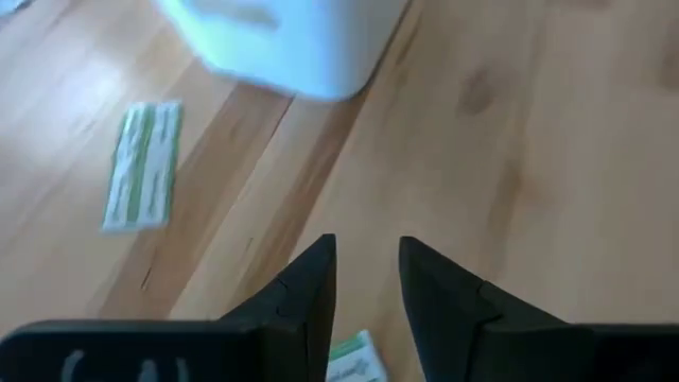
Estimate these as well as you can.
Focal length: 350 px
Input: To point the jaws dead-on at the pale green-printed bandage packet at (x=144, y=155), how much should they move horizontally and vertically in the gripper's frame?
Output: 5.3 in left, then 0.2 in up.
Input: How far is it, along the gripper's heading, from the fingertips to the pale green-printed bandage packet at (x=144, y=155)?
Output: 4.5 in.
